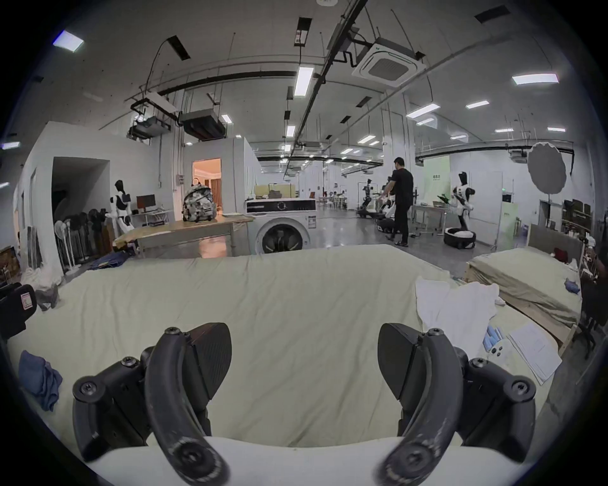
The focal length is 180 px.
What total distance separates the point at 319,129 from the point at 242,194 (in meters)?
4.710

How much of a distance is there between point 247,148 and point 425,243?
651.3 centimetres

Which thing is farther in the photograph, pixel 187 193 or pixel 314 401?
pixel 187 193

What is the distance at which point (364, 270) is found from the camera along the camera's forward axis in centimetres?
72.2

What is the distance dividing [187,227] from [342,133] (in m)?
8.289

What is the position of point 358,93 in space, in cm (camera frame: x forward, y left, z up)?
(523.7, -213.7, 583.9)

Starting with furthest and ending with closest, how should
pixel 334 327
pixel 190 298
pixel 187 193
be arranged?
1. pixel 187 193
2. pixel 190 298
3. pixel 334 327

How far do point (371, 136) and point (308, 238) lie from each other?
709.2 centimetres

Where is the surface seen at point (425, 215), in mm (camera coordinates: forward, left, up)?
(4579, -3657, 816)

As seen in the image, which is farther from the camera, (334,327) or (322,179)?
(322,179)

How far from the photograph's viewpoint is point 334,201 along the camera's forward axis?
23.712 ft

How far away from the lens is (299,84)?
9.639 ft

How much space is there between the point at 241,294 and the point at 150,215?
18.292ft

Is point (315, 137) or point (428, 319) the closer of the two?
point (428, 319)

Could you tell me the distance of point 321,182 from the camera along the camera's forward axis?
23.673 feet

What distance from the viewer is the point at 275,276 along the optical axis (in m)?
0.693

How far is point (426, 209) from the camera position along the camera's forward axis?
387.6 cm

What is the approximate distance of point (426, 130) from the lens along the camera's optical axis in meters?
5.499

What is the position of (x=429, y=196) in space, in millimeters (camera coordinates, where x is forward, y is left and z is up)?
(4212, -3574, 1342)

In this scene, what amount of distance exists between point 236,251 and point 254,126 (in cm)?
751.8

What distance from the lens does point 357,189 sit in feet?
23.272

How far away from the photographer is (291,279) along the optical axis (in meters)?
0.671

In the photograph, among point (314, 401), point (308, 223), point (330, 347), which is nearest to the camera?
point (314, 401)
